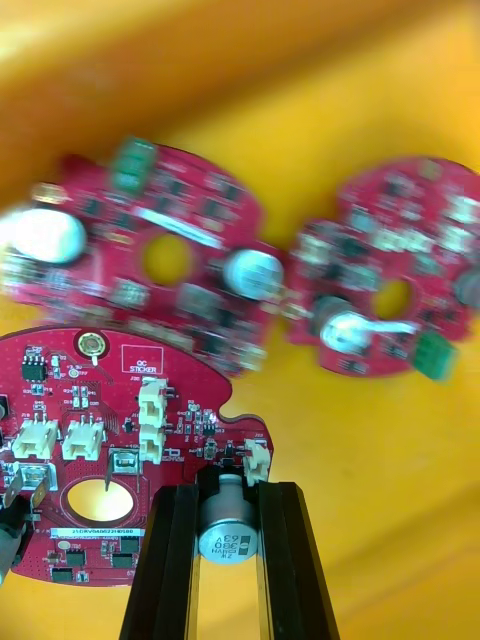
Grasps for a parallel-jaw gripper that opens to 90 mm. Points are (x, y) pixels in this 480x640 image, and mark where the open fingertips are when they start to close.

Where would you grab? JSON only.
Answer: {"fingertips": [[191, 265], [294, 278]]}

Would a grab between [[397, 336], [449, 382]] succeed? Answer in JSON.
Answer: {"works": true}

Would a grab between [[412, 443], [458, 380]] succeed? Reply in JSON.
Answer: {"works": false, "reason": "misses"}

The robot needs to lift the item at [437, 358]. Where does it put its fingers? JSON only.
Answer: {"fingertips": [[405, 343], [454, 362]]}

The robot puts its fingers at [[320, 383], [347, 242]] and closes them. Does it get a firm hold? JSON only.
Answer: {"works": true}

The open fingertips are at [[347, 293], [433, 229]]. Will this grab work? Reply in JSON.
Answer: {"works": false, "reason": "finger_hits_object"}

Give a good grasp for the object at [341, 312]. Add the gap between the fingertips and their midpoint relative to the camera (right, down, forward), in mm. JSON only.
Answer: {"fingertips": [[297, 351], [373, 284]], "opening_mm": 39, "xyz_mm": [40, 3, 152]}

